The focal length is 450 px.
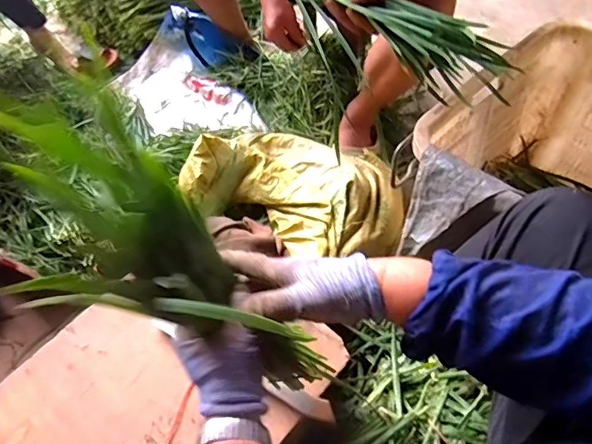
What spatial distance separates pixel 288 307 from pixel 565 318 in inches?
8.05

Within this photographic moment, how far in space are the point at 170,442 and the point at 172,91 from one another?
1.053 metres

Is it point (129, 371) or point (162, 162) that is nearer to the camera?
point (129, 371)

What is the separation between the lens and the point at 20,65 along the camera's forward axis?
51.51 inches

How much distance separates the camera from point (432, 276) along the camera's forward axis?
367 millimetres

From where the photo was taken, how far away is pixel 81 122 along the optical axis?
1325 millimetres

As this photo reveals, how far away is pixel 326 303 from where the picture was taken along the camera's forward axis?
1.202ft

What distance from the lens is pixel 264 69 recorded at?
4.184 ft

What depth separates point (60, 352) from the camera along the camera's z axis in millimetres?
660

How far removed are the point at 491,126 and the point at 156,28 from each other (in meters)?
1.029

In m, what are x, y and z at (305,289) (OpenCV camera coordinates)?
(0.008, 0.055, 0.370)

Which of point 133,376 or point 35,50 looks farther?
point 35,50

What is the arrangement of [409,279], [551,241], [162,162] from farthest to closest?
1. [162,162]
2. [551,241]
3. [409,279]

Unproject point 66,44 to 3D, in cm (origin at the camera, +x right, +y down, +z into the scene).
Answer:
(-81.0, -62.6, 160.4)

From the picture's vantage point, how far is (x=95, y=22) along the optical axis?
1467 mm

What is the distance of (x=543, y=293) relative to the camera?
342 millimetres

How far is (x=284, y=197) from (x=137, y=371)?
0.385m

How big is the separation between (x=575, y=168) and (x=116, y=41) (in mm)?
1385

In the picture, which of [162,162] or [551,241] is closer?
[551,241]

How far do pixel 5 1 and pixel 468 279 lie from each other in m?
1.499

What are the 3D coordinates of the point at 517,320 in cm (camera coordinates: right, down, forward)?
(16.4, 7.3, 33.6)

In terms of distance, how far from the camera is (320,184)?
0.849 metres

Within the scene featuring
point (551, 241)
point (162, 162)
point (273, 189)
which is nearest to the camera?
point (551, 241)
